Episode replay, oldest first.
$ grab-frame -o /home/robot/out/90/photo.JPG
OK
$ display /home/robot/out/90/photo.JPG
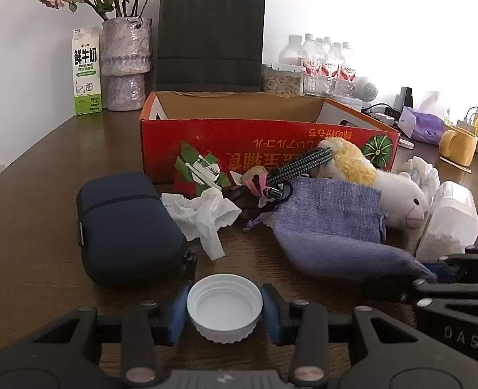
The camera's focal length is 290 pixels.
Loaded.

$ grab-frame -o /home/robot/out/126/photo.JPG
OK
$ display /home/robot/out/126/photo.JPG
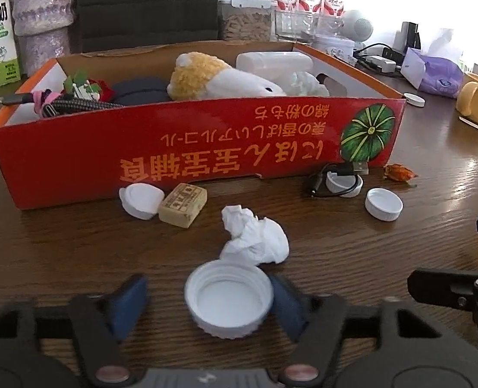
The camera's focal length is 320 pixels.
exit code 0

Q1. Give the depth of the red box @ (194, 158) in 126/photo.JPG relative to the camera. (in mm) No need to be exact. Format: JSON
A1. {"estimate_mm": 224}

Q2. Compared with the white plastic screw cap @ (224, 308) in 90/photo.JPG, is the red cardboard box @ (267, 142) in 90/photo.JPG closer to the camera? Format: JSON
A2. {"estimate": false}

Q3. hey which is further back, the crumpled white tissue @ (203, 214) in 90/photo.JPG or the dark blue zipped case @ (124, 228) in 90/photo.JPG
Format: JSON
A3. {"estimate": "crumpled white tissue"}

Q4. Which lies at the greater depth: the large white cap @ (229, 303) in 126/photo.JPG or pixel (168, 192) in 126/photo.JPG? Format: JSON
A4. {"estimate": "pixel (168, 192) in 126/photo.JPG"}

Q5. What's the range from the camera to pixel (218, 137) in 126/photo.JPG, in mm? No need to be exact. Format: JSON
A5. {"estimate_mm": 218}

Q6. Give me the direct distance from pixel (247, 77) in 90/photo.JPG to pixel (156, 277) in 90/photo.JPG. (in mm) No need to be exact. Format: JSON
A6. {"estimate_mm": 607}

